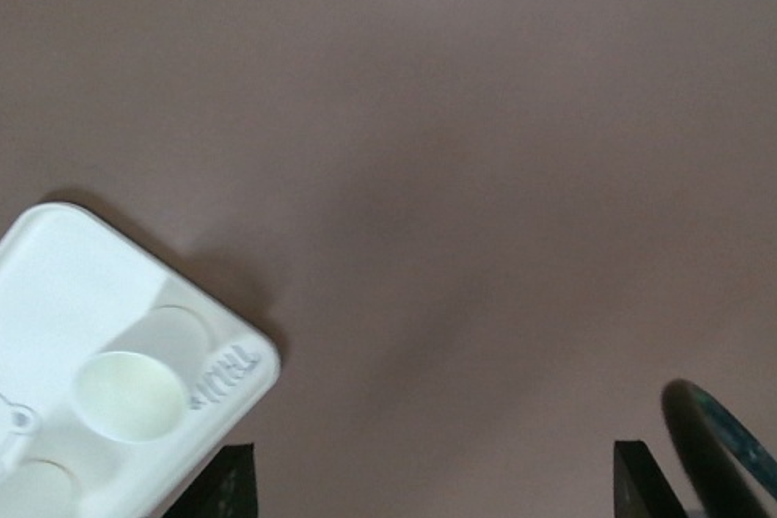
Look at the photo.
Query: how much further forward from the fingertips to the cup seen at (x=134, y=385)
Result: roughly 0.254 m
Query: Which side of the fingers is the cup seen at (x=134, y=385) on, and how far over?
Result: 0.226 m to the left
